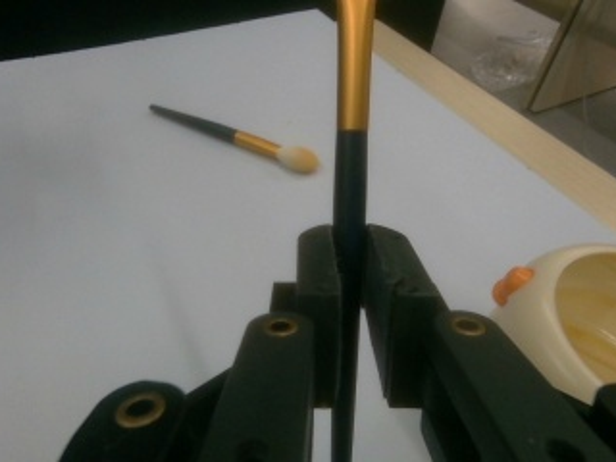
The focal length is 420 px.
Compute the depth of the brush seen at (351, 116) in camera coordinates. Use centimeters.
8.7 cm from the camera.
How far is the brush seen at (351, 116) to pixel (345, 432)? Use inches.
2.8 in
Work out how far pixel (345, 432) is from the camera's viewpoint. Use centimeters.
It's about 9.8 cm away.
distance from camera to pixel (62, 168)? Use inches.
Its depth is about 14.0 in.
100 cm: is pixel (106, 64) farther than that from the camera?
no
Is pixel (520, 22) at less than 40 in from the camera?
no
